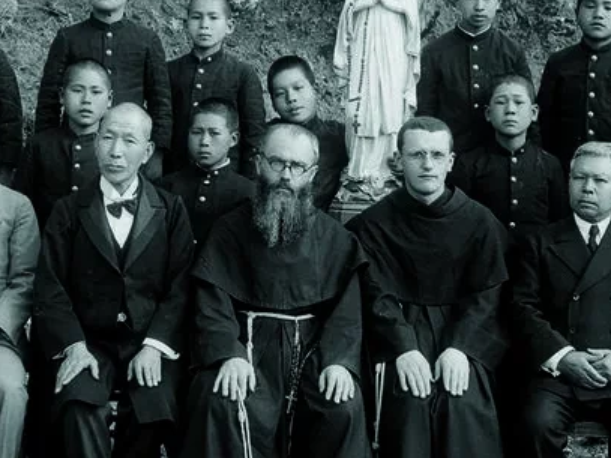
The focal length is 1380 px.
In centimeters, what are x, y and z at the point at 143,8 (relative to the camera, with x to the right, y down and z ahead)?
(-128, -175, 1090)

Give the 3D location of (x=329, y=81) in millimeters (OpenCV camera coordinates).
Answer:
(193, -1182, 11054)

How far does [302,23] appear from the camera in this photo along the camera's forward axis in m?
11.3

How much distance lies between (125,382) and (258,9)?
6075mm

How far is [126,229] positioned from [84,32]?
65.8 inches

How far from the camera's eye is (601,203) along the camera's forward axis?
5.80 metres

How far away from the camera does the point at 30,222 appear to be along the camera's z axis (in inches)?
240

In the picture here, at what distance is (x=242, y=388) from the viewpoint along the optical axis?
17.9 feet

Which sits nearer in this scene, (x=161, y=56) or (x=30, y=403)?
(x=30, y=403)

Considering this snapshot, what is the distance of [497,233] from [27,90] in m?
5.21

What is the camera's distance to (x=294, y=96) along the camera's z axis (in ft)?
22.7

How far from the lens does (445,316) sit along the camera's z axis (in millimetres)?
5918

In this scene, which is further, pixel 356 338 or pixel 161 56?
pixel 161 56

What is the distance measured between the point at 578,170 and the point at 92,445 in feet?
7.62

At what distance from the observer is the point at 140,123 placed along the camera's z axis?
5907 millimetres

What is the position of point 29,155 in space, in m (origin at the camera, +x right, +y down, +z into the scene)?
(-1.34, -0.36, 6.71)

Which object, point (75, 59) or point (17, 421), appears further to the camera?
point (75, 59)

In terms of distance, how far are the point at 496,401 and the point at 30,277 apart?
2086 millimetres

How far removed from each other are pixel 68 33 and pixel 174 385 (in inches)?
92.5

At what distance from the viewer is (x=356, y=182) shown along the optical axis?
27.3ft

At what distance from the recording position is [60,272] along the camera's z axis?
5.86m
